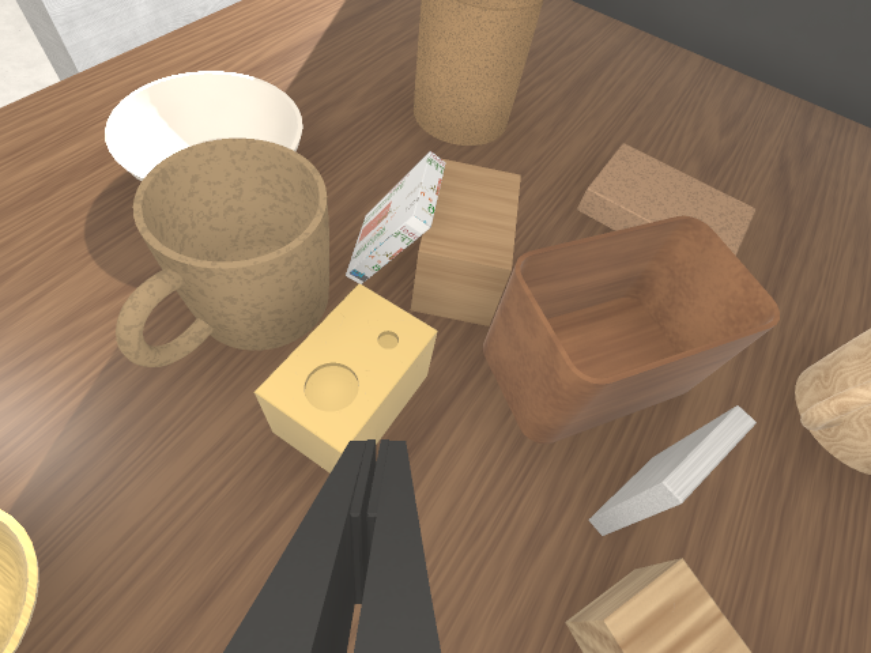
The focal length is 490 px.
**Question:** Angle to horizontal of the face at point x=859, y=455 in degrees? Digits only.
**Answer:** 89

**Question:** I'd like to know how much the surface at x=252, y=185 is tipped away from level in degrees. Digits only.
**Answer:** 88

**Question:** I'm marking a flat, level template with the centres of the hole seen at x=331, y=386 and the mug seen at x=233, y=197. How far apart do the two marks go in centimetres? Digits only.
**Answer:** 9.5

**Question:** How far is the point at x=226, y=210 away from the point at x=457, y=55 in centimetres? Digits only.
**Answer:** 18.4

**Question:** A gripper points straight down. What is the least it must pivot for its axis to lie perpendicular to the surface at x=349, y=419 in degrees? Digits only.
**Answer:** 0

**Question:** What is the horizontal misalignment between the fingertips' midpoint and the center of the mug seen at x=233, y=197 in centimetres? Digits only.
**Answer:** 16.1

